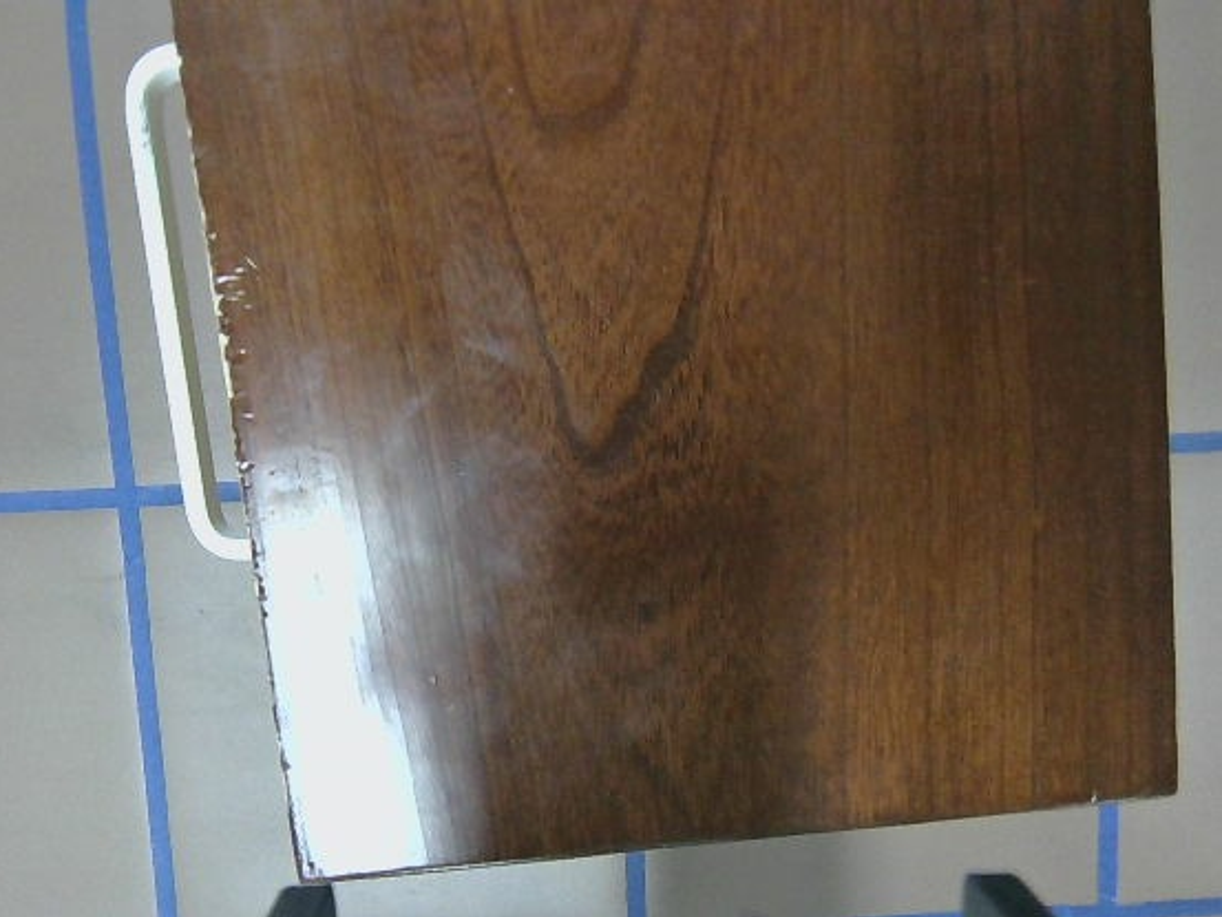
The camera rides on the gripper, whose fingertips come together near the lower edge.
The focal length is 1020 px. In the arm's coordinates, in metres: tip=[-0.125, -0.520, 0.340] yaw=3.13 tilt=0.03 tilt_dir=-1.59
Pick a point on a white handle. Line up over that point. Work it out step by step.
White handle: pixel (155, 71)
Spot straight below the gripper: (609, 692)
Error right in the image ≈ -0.140 m
Error up in the image ≈ 0.194 m
Image right, in the arm's axes = (cos(yaw), sin(yaw)) = (cos(3.13), sin(3.13)) = (-1.000, 0.012)
Image up, in the arm's axes = (-sin(yaw), cos(yaw)) = (-0.012, -1.000)
Move = error right × image right + error up × image up = -0.140 × (-1.000, 0.012) + 0.194 × (-0.012, -1.000) = (0.138, -0.196) m
Goal = tip + move = (-0.125, -0.520) + (0.138, -0.196) = (0.013, -0.716) m
Distance to move = √(0.138² + (-0.196)²) = 0.240 m
Lined up already (within 0.02 m)? 0.240 ≥ 0.02, so no
